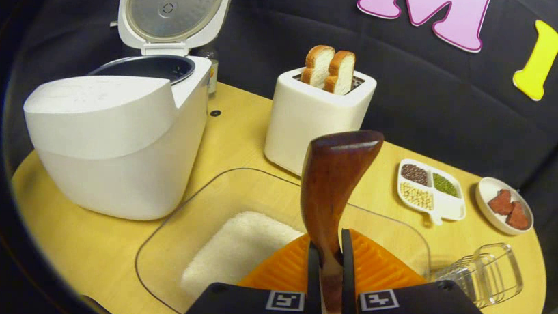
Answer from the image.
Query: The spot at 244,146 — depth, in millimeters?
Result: 413 mm
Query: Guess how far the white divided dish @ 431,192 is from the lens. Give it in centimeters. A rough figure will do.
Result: 33 cm
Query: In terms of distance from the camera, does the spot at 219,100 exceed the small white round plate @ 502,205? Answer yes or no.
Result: Yes
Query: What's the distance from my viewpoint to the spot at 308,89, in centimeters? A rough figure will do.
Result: 28 cm
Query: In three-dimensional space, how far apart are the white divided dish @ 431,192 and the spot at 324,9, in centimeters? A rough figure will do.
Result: 57 cm
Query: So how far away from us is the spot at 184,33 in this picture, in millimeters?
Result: 334 mm
